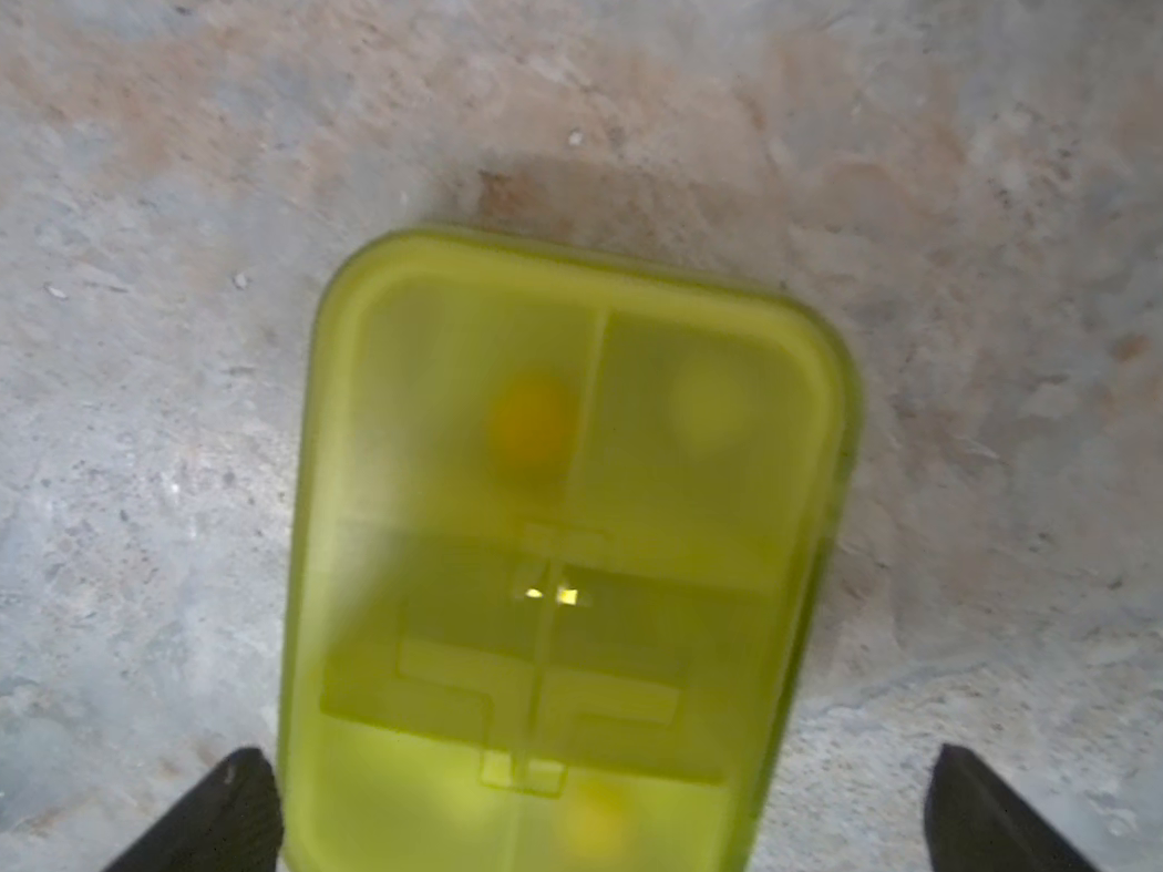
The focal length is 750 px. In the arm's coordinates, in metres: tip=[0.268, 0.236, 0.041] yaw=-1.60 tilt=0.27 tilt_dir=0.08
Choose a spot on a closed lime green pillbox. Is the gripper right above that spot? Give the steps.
Closed lime green pillbox: at (561, 594)
Going straight down, the gripper lands at: (595, 733)
Gap right in the image ≈ -0.006 m
Gap up in the image ≈ 0.019 m
Image right, in the arm's axes = (cos(yaw), sin(yaw)) = (cos(-1.60), sin(-1.60)) = (-0.029, -1.000)
Image up, in the arm's axes = (-sin(yaw), cos(yaw)) = (1.000, -0.029)
Move = gap right × image right + gap up × image up = -0.006 × (-0.029, -1.000) + 0.019 × (1.000, -0.029) = (0.019, 0.005) m
Goal = tip + move = (0.268, 0.236) + (0.019, 0.005) = (0.287, 0.241) m
Distance to move = √(0.019² + 0.005²) = 0.01965 m
Lined up (within 0.02 m)? 0.01965 < 0.02, so yes
